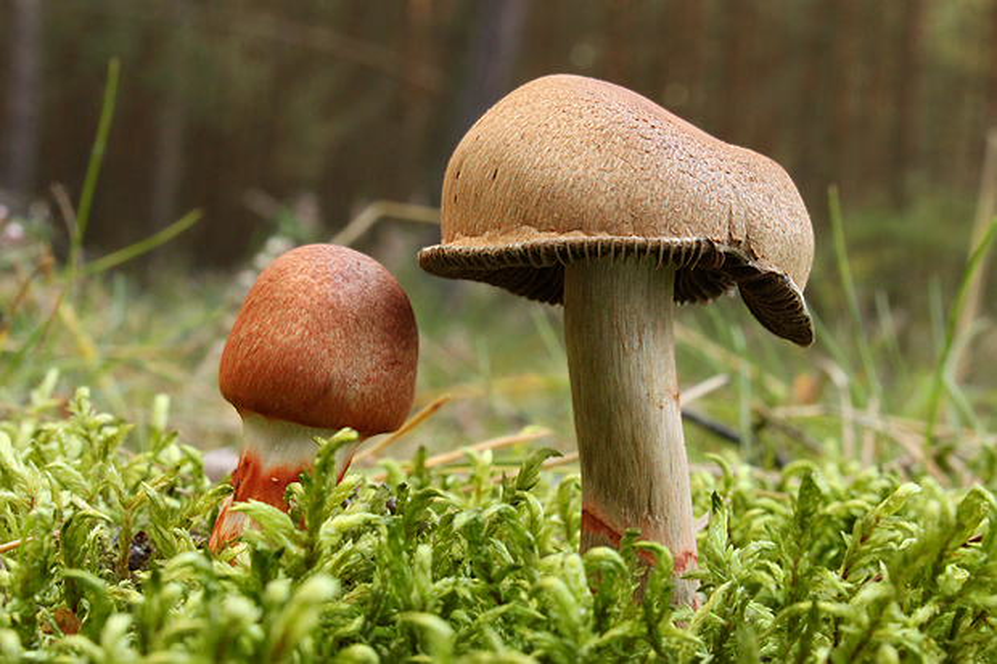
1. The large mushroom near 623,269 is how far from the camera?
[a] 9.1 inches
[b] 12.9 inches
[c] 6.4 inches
c
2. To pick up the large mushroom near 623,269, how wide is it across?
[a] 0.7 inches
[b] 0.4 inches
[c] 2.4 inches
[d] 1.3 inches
c
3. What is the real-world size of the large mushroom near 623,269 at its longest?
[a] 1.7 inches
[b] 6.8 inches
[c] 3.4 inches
c
